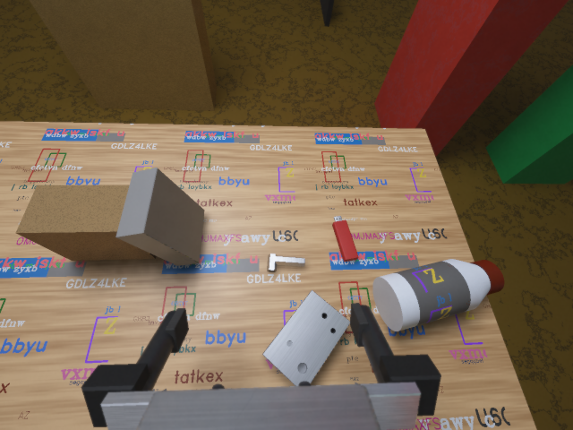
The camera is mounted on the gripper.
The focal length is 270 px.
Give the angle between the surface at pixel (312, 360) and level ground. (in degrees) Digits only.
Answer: 0
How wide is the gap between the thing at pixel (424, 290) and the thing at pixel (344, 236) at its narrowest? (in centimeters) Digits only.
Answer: 2.8
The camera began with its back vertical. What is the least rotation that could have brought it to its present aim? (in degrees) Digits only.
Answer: 62
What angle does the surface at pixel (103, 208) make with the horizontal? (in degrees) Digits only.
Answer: 0
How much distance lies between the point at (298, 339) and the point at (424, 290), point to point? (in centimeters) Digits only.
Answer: 10.8
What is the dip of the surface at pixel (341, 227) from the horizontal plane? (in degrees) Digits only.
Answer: 1
